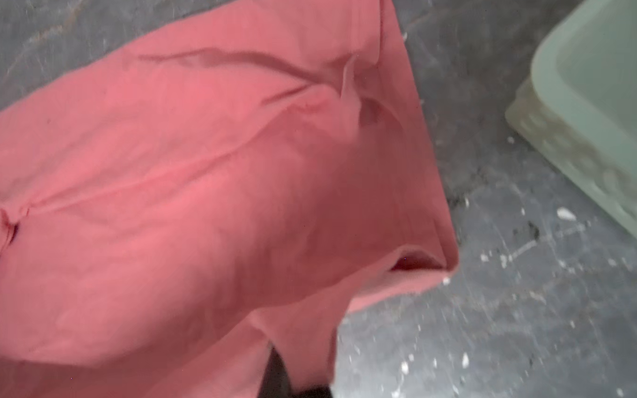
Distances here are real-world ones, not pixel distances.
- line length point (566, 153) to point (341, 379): 18.9 cm.
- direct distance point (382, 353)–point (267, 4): 25.4 cm.
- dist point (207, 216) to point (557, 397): 25.2 cm.
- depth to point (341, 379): 23.0 cm.
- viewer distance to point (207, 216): 25.6 cm.
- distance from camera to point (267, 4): 23.6 cm.
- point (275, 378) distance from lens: 7.8 cm.
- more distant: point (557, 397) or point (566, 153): Point (557, 397).
